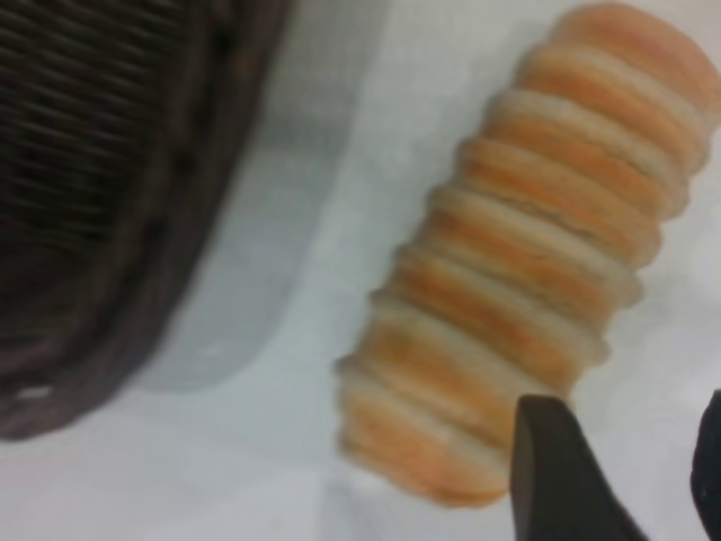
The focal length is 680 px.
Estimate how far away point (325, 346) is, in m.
0.218
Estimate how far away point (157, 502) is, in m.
0.213
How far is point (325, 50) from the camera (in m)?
0.233
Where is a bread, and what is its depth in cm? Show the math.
Position in the image: (499, 299)
Edge pixels: (400, 485), (662, 22)
Size in pixels = √((662 - 400)² + (485 - 22)²) = 532 px
Actual size ≈ 14.4 cm
Depth = focal length × actual size / size in pixels = 680 × 14.4 / 532 = 18.4 cm
